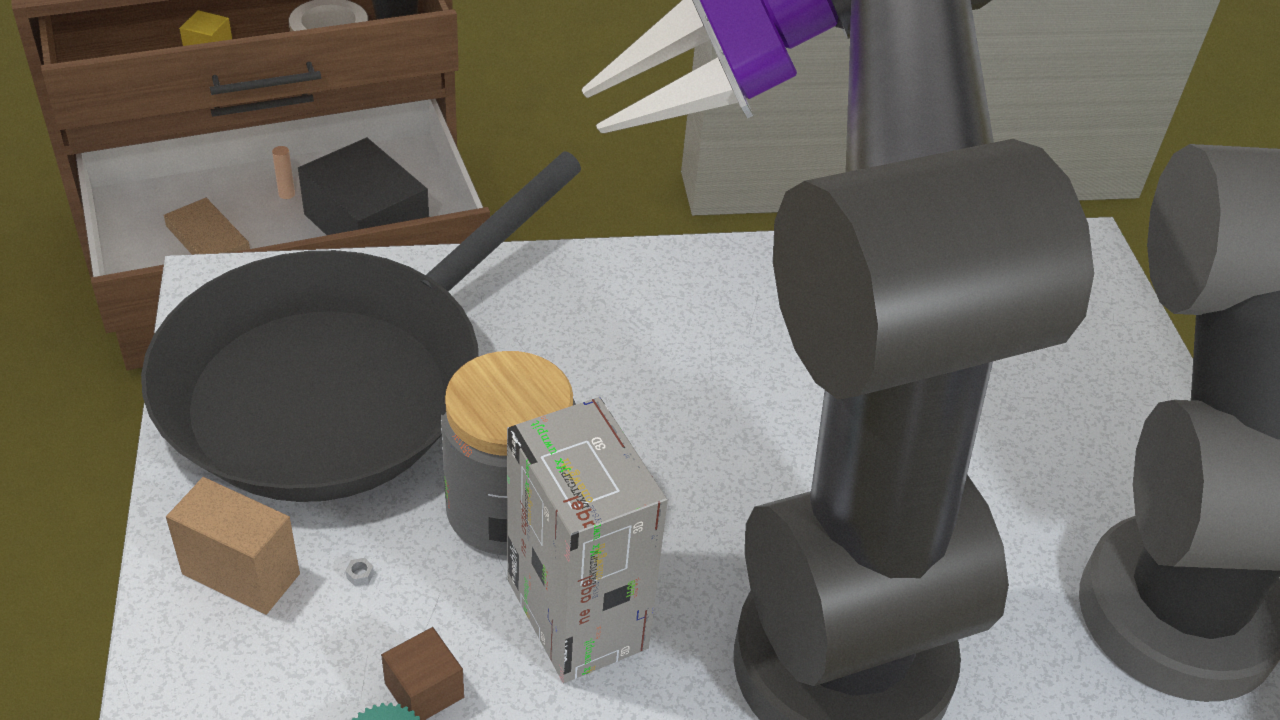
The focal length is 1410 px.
[request] Which is at less depth: the box located at (234, 545) or the pan located at (321, 362)?
[reply] box
[request] Which is at less depth: point (197, 440) or point (646, 577)?
[reply] point (646, 577)
[request] Please report the distance between the lens and the nut located at (358, 566). (in metres) Leave out the unit.
[reply] 0.949
[request] Give me the depth of point (1262, 547). (in metres) Leave out the unit.
[reply] 0.826
[request] Point (652, 266) and point (522, 171): which is further from the camera?
[reply] point (522, 171)
[request] 0.7 m — is point (1259, 599) closer than that to the camera? Reply YES or NO.
[reply] NO.
[request] What is the distance between the camera and point (1048, 507) (metres)? Leave out the unit.
[reply] 1.030
